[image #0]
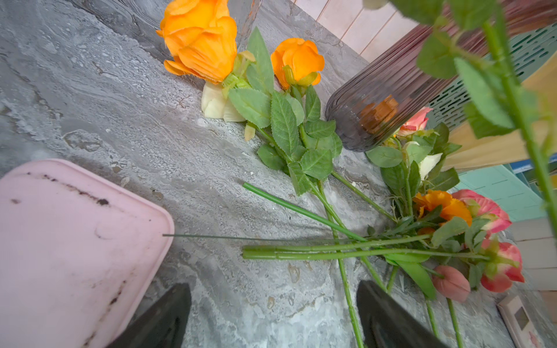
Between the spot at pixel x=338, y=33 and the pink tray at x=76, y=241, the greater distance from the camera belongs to the spot at pixel x=338, y=33.
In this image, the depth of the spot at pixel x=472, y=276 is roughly 0.300 meters.
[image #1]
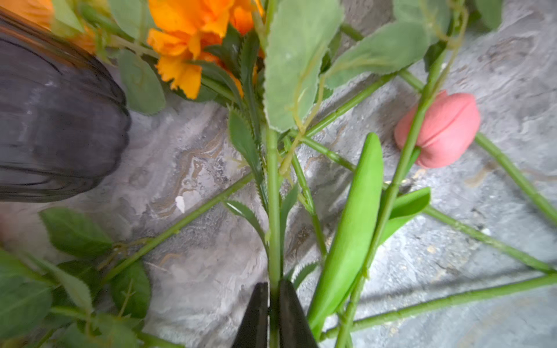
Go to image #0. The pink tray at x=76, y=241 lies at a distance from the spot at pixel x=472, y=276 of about 0.471 meters.
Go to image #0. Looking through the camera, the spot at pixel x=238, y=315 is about 0.150 meters away.
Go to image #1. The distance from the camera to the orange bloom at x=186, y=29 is 0.084 meters.
